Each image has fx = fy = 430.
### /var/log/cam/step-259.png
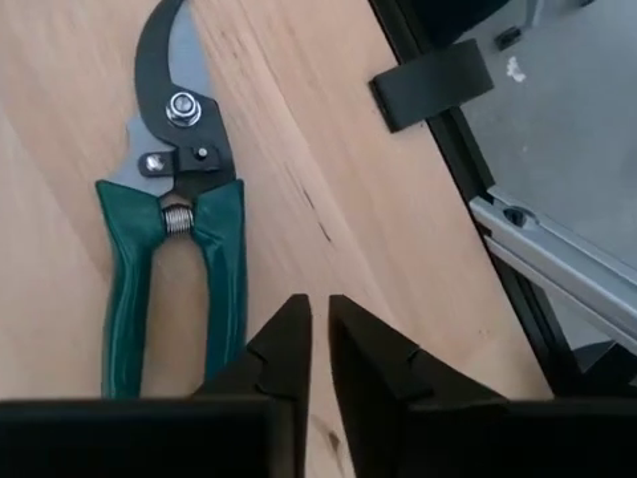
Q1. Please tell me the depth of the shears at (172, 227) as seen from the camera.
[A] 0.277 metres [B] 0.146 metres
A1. [B]

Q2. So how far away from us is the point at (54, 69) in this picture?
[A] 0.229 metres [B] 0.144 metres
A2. [B]

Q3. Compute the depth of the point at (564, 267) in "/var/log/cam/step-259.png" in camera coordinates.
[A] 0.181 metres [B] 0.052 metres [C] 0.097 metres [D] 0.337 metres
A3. [A]

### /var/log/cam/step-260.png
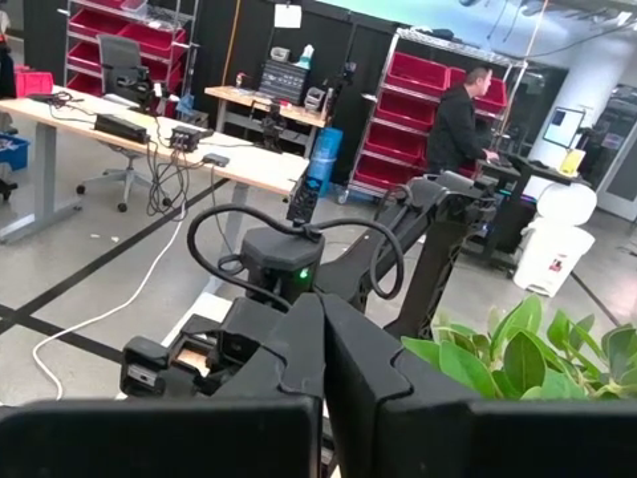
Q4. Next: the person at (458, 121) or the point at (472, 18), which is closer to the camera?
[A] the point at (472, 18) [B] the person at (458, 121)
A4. [B]

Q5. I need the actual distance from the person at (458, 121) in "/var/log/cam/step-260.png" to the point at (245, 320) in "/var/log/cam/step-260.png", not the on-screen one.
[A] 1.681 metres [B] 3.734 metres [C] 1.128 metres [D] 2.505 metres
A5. [B]

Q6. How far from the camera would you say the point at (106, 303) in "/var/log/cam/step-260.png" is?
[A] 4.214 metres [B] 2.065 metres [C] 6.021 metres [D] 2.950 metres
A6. [B]

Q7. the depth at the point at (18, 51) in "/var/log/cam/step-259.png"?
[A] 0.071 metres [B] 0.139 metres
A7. [B]

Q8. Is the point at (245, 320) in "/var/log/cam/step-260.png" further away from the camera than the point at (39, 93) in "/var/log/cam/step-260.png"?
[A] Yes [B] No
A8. [B]

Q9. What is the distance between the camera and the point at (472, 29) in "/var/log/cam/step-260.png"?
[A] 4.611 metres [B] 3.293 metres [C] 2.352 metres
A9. [A]

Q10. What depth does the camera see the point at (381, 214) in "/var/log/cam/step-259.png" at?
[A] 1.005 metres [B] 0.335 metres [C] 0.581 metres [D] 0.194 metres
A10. [D]

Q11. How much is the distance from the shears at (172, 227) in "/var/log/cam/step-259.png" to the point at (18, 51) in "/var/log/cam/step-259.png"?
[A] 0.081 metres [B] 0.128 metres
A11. [A]

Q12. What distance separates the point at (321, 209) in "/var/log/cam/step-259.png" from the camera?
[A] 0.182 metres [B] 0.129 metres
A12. [A]

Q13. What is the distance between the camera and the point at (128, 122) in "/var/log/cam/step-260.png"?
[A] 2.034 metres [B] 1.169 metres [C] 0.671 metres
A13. [A]

